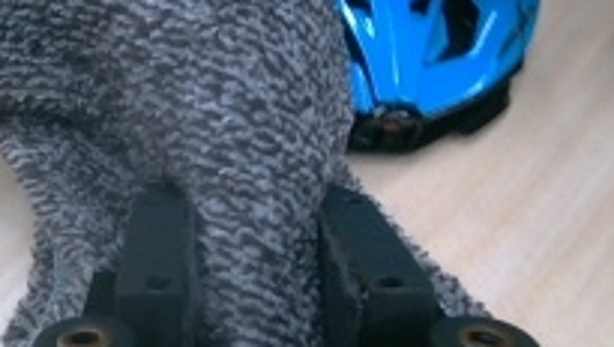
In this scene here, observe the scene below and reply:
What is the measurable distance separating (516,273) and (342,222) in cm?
7.5

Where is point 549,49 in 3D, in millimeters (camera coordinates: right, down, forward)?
(60, -31, 180)

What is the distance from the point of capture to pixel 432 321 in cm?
7.2

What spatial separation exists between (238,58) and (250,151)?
12 mm

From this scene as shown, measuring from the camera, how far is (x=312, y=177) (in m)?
0.084

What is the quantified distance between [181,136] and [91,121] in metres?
0.019

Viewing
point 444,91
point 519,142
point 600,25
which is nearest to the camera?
point 444,91

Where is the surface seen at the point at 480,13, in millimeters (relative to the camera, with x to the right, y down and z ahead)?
(35, -33, 146)

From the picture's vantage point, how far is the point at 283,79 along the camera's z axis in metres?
0.083

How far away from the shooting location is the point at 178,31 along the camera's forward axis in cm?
8.1

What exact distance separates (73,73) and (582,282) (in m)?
0.114

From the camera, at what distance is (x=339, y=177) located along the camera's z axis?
0.093 meters

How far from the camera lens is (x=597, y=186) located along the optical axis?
0.162m

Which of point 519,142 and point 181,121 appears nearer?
point 181,121

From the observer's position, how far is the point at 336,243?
7.8 centimetres

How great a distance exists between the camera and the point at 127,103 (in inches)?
3.38

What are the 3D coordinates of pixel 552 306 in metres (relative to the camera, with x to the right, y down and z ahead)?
(0.049, 0.028, 0.144)

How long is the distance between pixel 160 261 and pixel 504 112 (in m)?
0.117

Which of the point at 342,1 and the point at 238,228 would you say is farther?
the point at 342,1

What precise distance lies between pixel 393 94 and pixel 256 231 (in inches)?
2.72

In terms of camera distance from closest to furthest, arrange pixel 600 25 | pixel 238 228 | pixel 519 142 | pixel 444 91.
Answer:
1. pixel 238 228
2. pixel 444 91
3. pixel 519 142
4. pixel 600 25

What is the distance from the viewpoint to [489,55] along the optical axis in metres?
0.145
